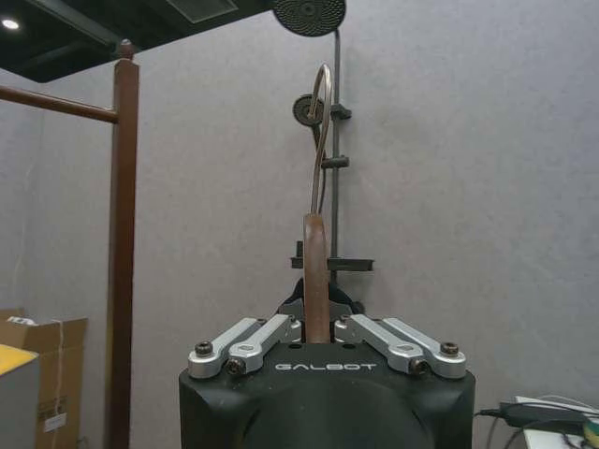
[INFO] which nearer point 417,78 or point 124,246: point 124,246
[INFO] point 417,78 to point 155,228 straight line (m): 1.3
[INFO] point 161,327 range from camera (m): 1.7
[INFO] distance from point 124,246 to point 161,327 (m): 1.2
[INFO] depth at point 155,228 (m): 1.8
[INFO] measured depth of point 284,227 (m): 1.5
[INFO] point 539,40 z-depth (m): 1.1
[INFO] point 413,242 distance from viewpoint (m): 1.2
